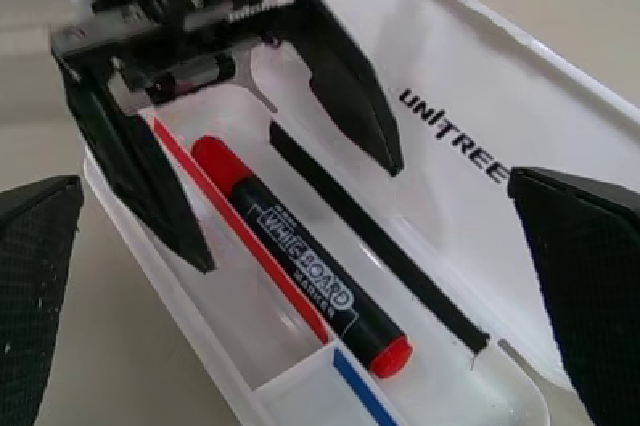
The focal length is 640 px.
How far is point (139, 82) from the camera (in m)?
0.223
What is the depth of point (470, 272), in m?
0.250
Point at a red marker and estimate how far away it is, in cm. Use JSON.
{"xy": [359, 320], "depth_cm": 22.0}
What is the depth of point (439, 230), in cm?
25.8
